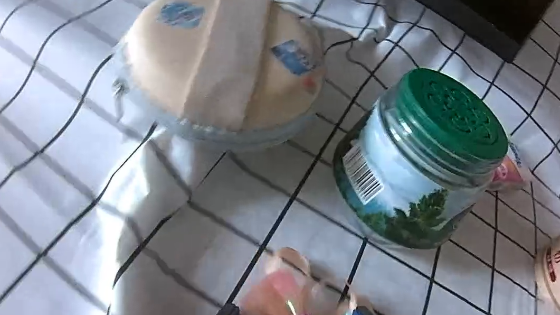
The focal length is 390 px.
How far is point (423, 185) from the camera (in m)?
0.174
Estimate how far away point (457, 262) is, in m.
0.233
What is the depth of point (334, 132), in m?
0.257
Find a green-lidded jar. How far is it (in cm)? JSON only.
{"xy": [412, 167], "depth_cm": 17.3}
